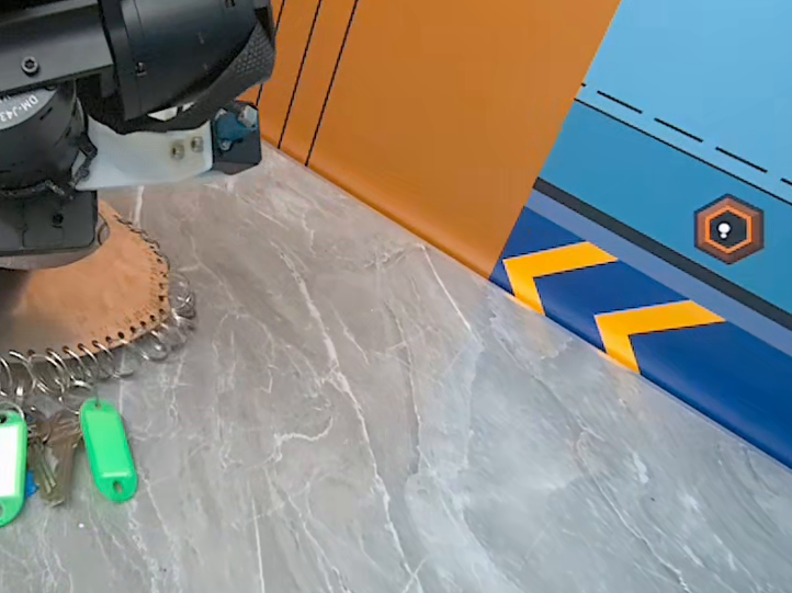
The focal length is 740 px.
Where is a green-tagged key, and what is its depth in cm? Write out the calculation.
Pixel: (101, 421)
Edge pixels: (94, 400), (122, 501)
Size in pixels = sqrt((122 - 94)^2 + (501 - 400)^2) = 105 px
Actual size: about 4.7 cm
Depth = focal length * actual size / size in pixels = 740 * 4.7 / 105 = 33.1 cm
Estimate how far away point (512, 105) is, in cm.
58.9
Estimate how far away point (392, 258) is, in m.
0.579
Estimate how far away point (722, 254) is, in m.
0.531
